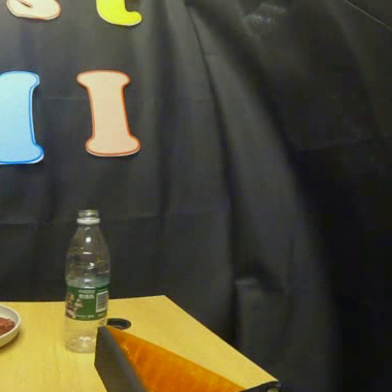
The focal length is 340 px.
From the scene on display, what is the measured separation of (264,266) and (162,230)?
1.040 feet

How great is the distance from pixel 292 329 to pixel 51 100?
3.133 feet

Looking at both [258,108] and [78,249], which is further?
[258,108]

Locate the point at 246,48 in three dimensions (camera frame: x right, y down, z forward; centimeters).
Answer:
(20.6, -48.8, 94.7)

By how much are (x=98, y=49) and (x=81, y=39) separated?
0.216 ft

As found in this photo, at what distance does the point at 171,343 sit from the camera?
479 millimetres

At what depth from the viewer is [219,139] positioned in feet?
3.28

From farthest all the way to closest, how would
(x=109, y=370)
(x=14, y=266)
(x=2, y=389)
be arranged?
1. (x=14, y=266)
2. (x=2, y=389)
3. (x=109, y=370)

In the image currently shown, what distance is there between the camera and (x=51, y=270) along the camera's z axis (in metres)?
0.80

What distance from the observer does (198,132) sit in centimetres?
99.3

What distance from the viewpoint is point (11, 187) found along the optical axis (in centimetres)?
75.9

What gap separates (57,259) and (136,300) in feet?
0.88

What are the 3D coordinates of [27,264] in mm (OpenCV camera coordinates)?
(-419, 207, 768)

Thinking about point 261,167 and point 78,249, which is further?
point 261,167

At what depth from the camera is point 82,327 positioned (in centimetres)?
41.8

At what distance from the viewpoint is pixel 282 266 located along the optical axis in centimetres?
85.9

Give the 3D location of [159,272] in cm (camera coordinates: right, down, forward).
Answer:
(-9.5, 24.9, 95.6)

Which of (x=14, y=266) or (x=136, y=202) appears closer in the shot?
(x=14, y=266)

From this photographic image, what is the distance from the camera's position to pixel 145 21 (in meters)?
1.03

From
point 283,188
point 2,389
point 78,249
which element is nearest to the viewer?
point 2,389

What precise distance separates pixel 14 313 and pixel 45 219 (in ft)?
1.28

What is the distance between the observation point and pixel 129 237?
3.001 feet

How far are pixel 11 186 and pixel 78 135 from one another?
245mm
